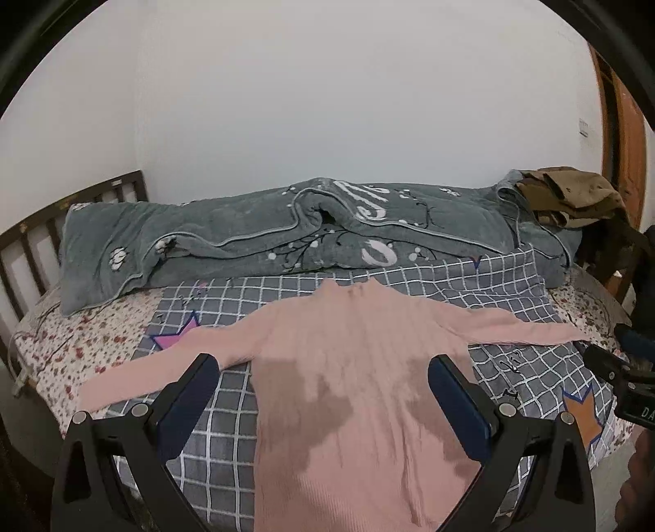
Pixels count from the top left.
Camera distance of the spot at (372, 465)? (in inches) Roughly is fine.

The camera is 10 inches from the spot at (372, 465).

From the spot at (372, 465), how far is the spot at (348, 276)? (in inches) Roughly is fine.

About 17 inches, straight-line.

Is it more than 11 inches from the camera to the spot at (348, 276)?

Yes

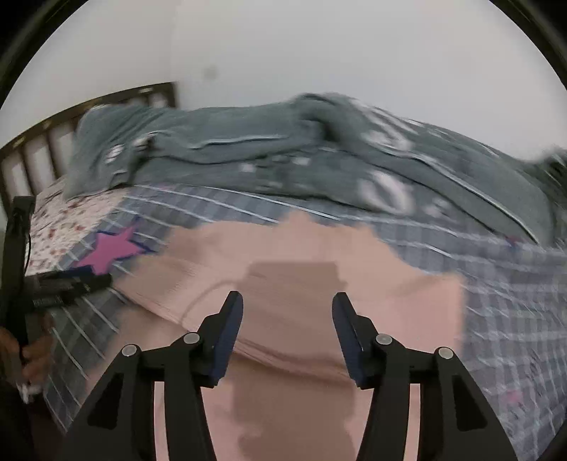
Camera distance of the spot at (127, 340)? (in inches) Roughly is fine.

The camera is 7 inches from the spot at (127, 340).

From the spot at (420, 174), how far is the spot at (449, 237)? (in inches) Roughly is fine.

About 5 inches, straight-line.

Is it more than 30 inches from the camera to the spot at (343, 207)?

No

